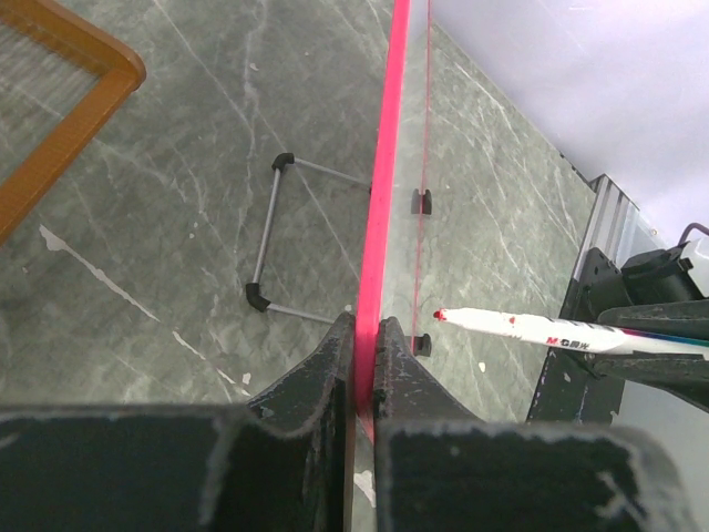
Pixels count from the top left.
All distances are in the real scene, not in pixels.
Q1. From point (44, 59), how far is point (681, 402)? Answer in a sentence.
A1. My estimate is 82.5 centimetres.

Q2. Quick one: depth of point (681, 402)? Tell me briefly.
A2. Depth: 63.5 centimetres.

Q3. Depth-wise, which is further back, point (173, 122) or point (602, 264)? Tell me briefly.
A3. Point (602, 264), by depth.

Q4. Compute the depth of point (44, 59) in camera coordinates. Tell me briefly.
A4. Somewhere near 39.1 centimetres.

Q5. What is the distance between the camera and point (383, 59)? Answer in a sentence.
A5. The depth is 60.8 centimetres.

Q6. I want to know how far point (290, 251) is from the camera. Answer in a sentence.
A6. It's about 43.2 centimetres away.

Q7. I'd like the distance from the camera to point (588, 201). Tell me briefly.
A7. About 72.9 centimetres from the camera.

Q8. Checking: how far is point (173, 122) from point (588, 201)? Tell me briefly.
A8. Estimated: 60.9 centimetres.

